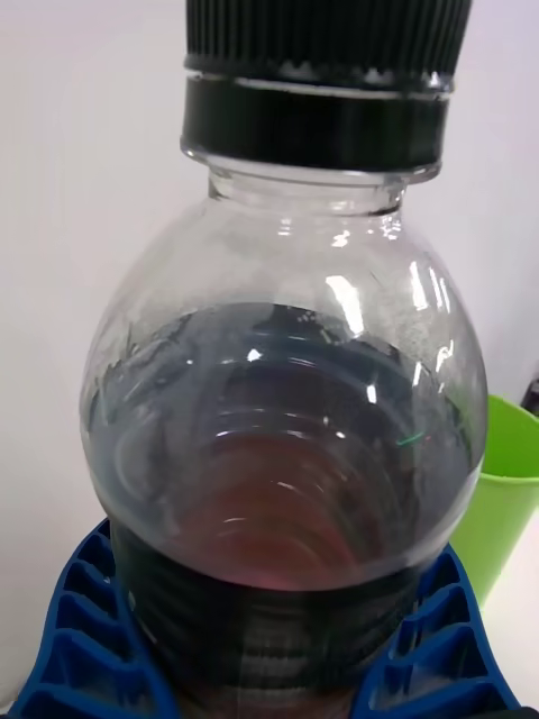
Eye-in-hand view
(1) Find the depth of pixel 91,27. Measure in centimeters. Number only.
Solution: 21.8
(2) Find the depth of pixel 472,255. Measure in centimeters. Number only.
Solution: 64.1
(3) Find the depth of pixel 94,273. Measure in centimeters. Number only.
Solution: 26.5
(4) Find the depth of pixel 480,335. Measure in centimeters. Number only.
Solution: 79.4
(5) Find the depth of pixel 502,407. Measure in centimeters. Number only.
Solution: 45.7
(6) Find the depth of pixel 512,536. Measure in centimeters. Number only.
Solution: 37.2
